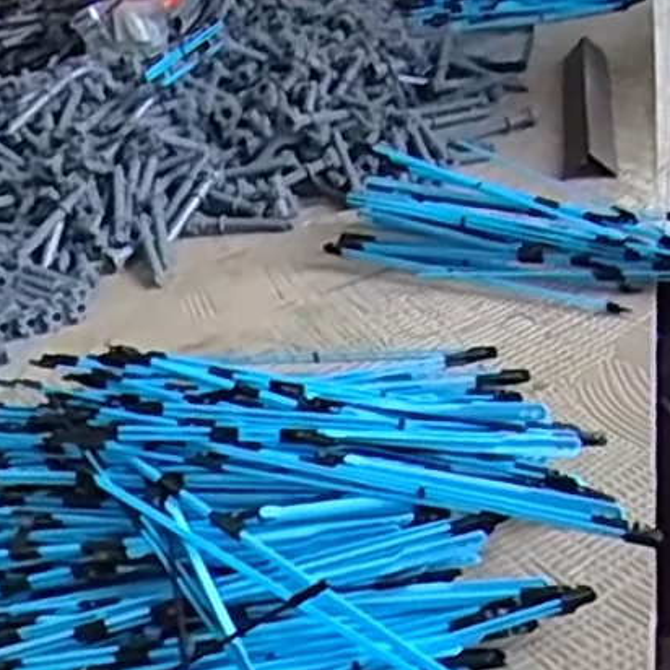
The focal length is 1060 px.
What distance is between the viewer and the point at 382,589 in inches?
19.93

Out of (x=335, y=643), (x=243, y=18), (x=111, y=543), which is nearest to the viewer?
(x=335, y=643)

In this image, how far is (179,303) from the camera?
864 millimetres

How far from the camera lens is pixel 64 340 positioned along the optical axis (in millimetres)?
841

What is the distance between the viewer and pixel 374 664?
18.87 inches

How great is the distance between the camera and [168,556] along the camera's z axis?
0.52m

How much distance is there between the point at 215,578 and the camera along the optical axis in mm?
514

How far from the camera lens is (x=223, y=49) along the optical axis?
112.0cm

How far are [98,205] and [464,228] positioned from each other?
0.34m

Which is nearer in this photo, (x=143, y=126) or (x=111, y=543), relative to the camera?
(x=111, y=543)

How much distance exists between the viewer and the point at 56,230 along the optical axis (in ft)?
3.12

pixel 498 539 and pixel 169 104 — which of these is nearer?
pixel 498 539

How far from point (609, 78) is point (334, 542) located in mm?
718

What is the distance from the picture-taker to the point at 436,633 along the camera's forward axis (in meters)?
0.49

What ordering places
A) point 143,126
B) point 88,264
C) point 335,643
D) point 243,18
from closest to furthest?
point 335,643
point 88,264
point 143,126
point 243,18

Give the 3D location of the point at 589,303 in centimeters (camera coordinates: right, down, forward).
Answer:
(18.6, -2.3, 76.7)

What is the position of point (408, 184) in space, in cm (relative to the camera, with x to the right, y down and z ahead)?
(6.3, -12.7, 90.3)

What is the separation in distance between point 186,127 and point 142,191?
0.09 meters

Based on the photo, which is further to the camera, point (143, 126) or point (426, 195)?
point (143, 126)

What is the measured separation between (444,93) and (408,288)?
1.099 ft

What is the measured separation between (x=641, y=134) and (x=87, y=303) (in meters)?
0.53

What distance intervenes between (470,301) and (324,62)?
0.38 m

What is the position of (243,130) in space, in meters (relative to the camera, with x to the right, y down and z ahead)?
(-0.086, -0.192, 1.018)
